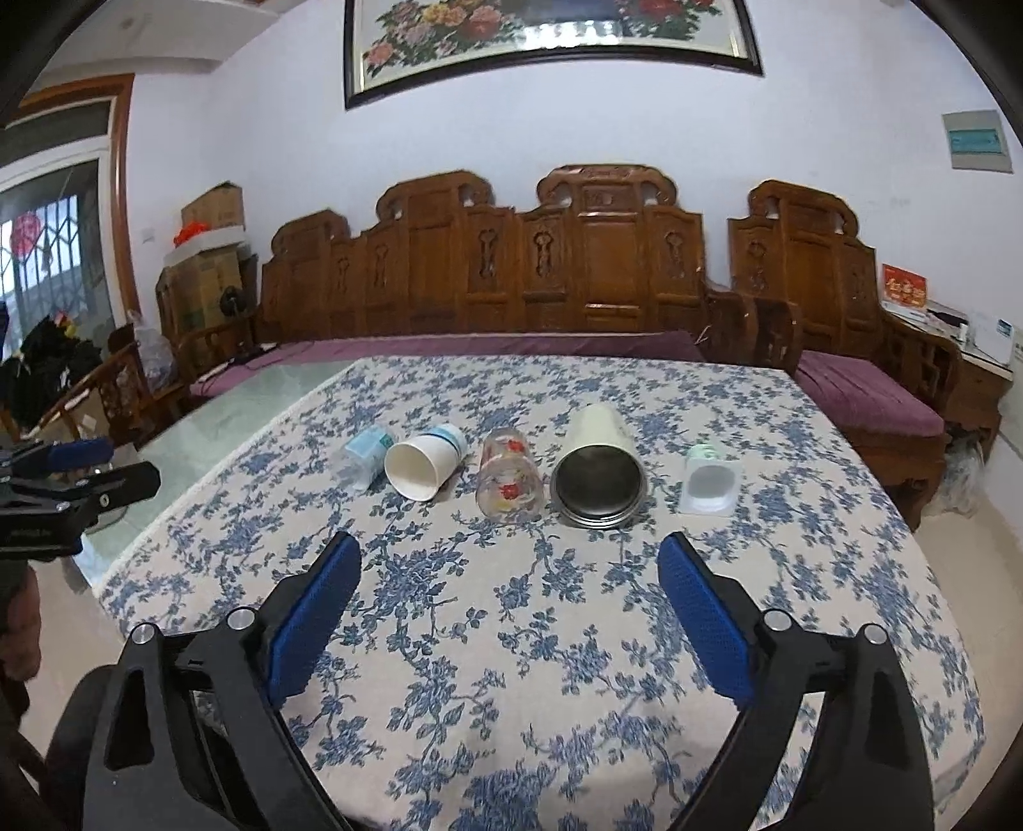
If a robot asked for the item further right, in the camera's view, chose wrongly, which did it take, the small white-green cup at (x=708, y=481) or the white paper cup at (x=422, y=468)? the white paper cup
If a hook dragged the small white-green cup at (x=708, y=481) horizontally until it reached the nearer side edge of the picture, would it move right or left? right
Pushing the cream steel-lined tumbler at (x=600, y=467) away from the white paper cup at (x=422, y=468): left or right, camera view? right
